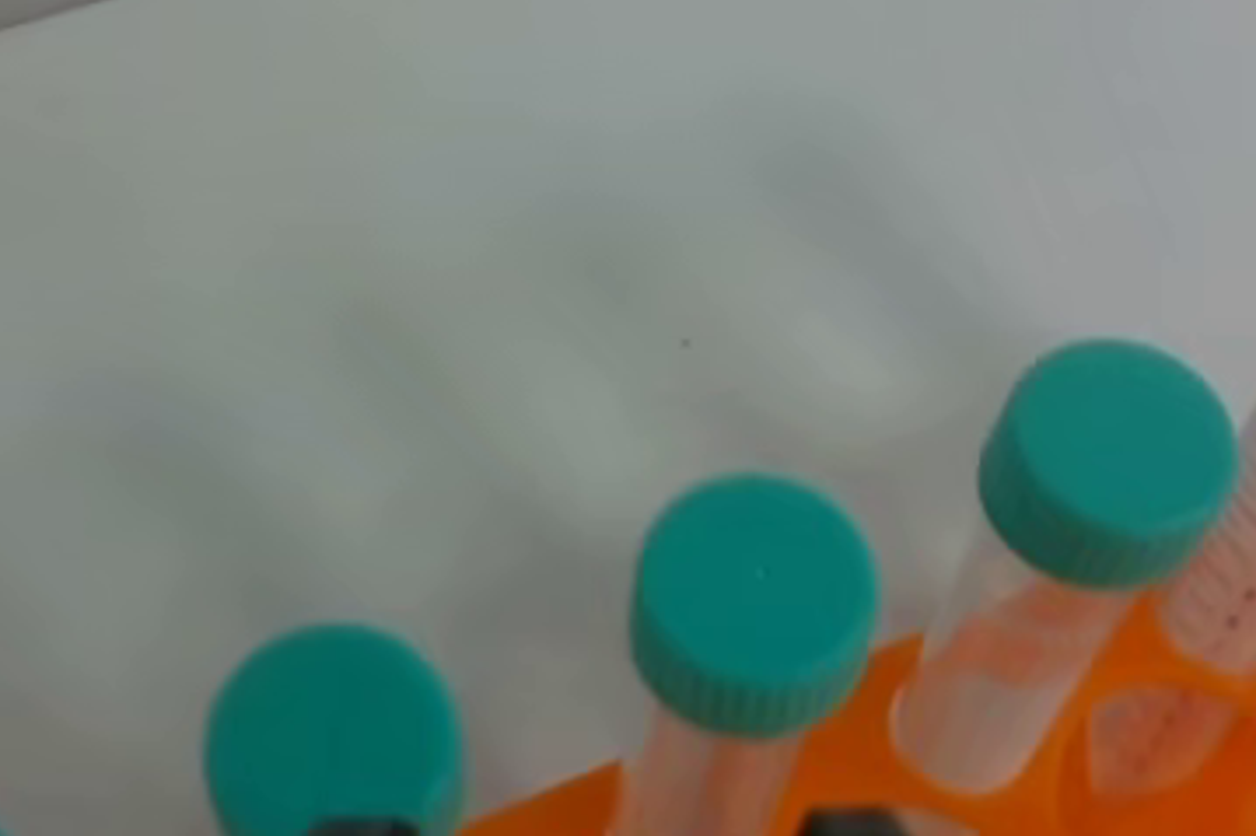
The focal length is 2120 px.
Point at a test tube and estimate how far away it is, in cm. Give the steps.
Position in the image: (753, 585)
Endpoints: (633, 659), (847, 695)
Apparent span = √((847 − 633)² + (695 − 659)²) = 217 px
True span ≈ 1.8 cm
Depth = focal length × true span / apparent span = 2120 × 1.8 / 217 = 17.6 cm
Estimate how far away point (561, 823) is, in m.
0.227
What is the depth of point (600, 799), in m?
0.229
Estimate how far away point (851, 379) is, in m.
0.316
